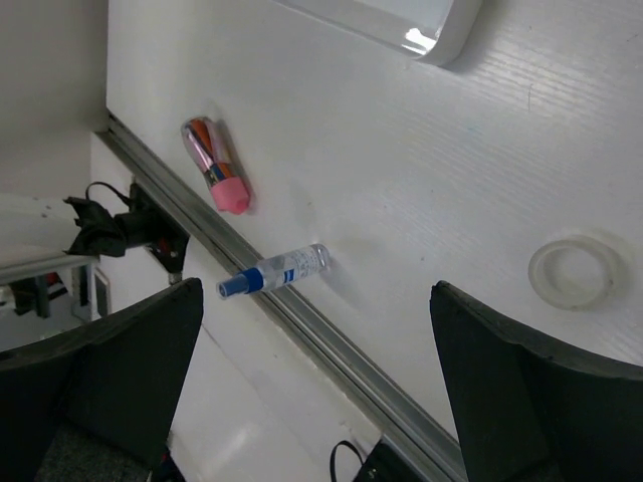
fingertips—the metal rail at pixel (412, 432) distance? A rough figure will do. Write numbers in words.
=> Thirty-three centimetres
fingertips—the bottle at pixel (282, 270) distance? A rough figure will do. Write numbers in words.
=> Twenty-five centimetres
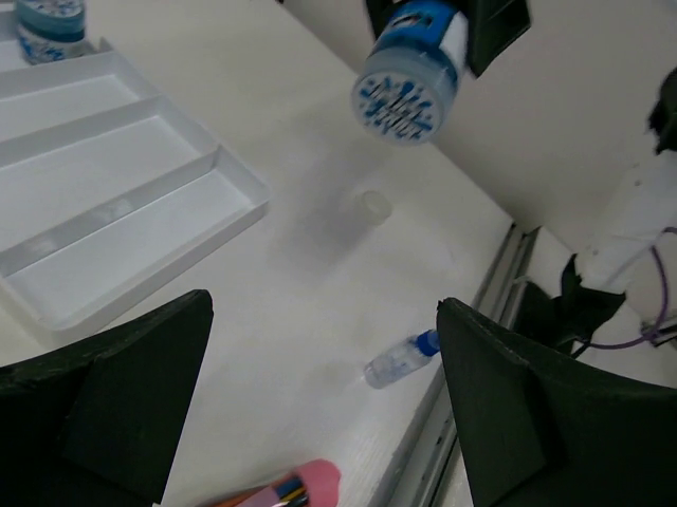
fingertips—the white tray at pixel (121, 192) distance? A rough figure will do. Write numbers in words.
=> Thirty-three centimetres
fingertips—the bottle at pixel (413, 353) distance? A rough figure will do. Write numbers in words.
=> Twenty-seven centimetres
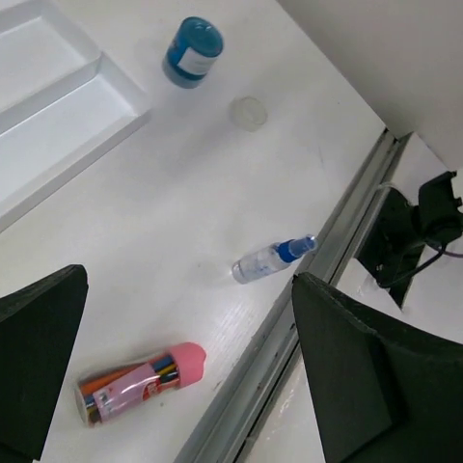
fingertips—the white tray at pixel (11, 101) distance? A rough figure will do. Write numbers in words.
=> Thirty-eight centimetres
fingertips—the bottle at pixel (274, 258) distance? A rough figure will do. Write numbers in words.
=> Twenty-eight centimetres
